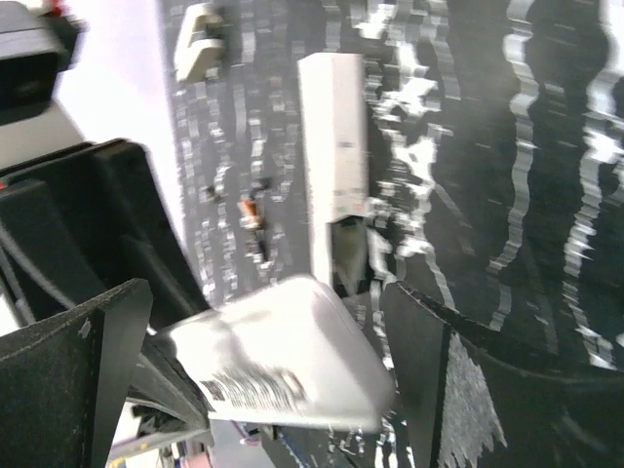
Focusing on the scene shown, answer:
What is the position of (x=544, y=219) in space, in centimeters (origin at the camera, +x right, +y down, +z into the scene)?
(9.3, -0.6, 17.5)

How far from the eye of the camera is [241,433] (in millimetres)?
621

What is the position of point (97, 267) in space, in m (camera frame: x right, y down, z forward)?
(-0.100, 0.016, 0.191)

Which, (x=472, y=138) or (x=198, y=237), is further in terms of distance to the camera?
(x=198, y=237)

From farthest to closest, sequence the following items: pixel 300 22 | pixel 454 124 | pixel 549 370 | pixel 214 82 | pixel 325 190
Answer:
pixel 214 82 > pixel 300 22 > pixel 325 190 > pixel 454 124 > pixel 549 370

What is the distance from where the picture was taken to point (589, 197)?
0.159 metres

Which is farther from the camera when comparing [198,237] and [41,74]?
[198,237]

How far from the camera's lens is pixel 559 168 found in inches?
6.57

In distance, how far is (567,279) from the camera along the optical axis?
0.170m

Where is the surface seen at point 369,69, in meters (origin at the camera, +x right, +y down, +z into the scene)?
(0.034, -0.098, 0.256)

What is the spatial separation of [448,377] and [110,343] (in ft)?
0.280

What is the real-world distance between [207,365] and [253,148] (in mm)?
312

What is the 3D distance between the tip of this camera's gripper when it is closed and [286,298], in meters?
0.030

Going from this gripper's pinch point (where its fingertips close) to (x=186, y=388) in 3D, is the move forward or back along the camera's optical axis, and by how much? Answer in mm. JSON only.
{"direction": "forward", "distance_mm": 20}

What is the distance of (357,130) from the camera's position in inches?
10.28

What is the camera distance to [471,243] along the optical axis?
0.208m

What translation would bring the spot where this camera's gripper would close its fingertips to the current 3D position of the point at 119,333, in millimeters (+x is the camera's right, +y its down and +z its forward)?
(-38, 9, -32)

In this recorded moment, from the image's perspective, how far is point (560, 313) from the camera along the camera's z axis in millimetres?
175

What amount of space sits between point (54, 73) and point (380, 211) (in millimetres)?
184

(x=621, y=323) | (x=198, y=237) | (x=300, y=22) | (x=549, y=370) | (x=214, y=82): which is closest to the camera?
(x=549, y=370)

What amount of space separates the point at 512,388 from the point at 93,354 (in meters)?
0.091

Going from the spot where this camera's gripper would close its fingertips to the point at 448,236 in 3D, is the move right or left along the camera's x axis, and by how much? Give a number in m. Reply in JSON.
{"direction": "right", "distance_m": 0.086}

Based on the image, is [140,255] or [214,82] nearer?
[140,255]

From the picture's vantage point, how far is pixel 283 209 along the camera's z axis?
38.8 cm

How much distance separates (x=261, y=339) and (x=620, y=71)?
14.6cm

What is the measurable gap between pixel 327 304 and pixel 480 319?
124 mm

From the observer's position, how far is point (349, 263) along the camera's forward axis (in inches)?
10.79
